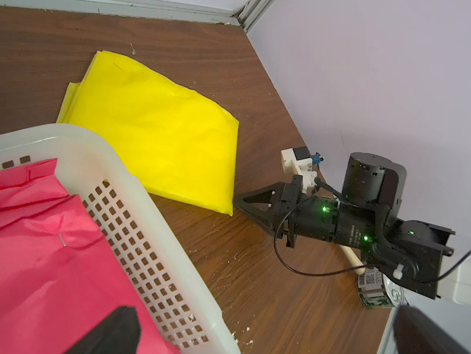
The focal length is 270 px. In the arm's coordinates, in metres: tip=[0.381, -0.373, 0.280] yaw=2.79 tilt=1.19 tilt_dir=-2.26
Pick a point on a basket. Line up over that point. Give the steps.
Basket: at (93, 175)
Where the gripper would land: (92, 335)
Gap right in the image ≈ -0.052 m
Gap up in the image ≈ 0.104 m
Image right, in the arm's axes = (cos(yaw), sin(yaw)) = (cos(2.79), sin(2.79)) = (-0.939, 0.344)
Image up, in the arm's axes = (-sin(yaw), cos(yaw)) = (-0.344, -0.939)
Move = gap right * image right + gap up * image up = -0.052 * (-0.939, 0.344) + 0.104 * (-0.344, -0.939) = (0.013, -0.116) m
Goal = tip + move = (0.381, -0.373) + (0.013, -0.116) = (0.394, -0.489) m
Length of the move = sqrt(0.013^2 + (-0.116)^2) = 0.117 m
Lined up already (within 0.02 m)? 0.117 >= 0.02, so no
